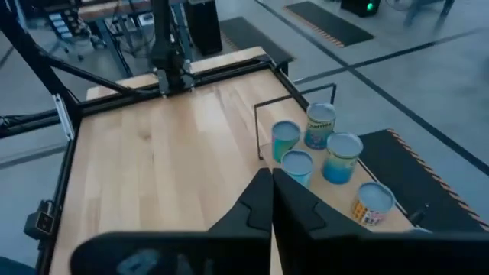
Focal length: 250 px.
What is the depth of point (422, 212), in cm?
129.1
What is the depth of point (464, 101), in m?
1.95
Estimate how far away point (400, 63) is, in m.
2.40
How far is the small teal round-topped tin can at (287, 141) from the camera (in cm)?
55.0
